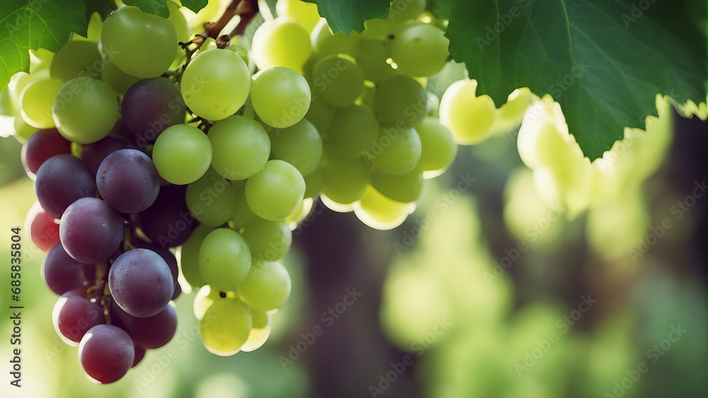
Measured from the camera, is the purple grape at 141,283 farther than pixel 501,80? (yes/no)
no

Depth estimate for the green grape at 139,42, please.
about 24 centimeters

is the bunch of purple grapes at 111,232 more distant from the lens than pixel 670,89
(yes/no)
no

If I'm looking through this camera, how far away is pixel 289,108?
about 26 centimeters

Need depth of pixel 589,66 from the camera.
about 28 centimeters

